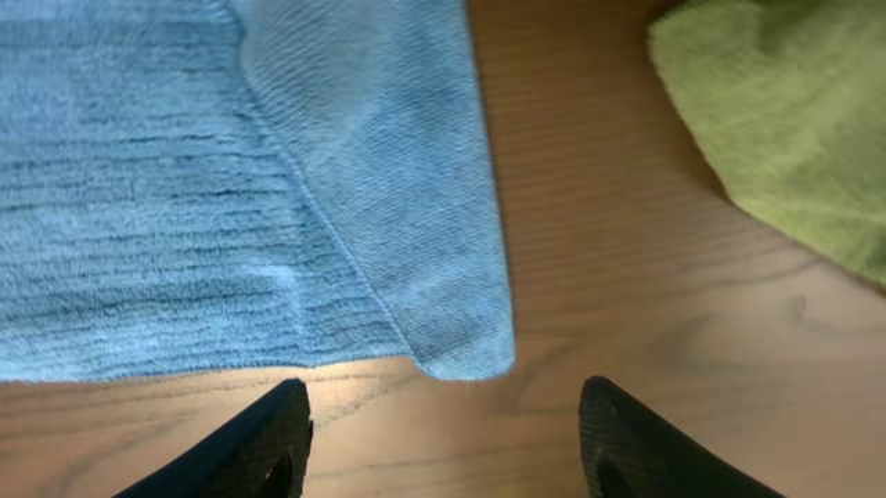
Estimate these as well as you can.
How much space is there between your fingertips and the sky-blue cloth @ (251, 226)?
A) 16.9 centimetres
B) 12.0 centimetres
B) 12.0 centimetres
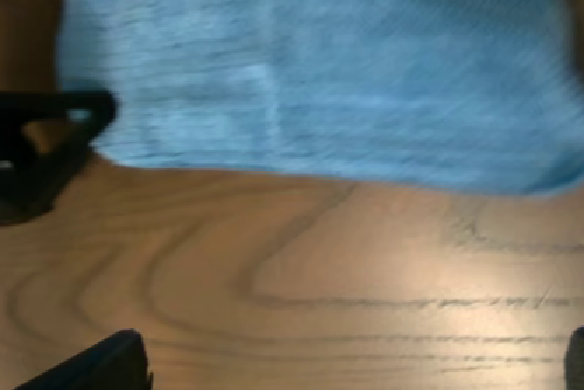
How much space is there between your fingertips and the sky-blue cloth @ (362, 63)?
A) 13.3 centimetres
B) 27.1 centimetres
A) 13.3 centimetres
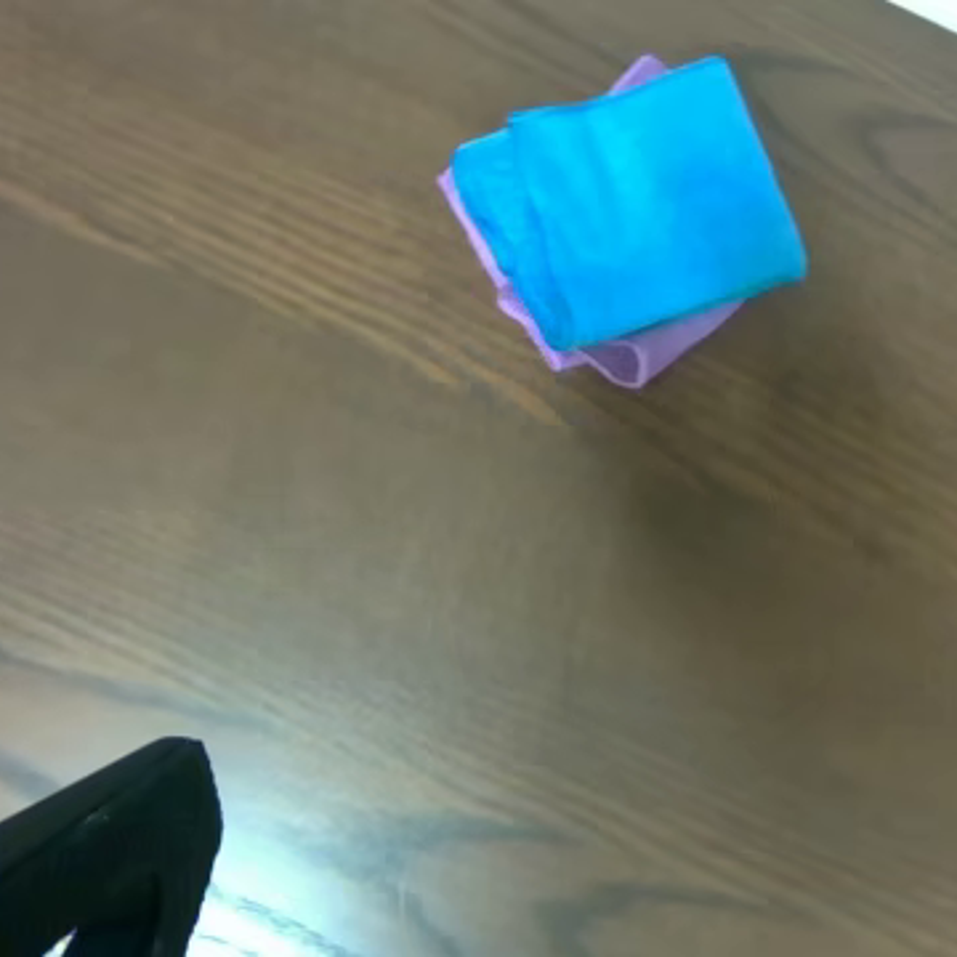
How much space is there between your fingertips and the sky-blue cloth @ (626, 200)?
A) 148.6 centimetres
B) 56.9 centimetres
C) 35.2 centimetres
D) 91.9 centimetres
C) 35.2 centimetres
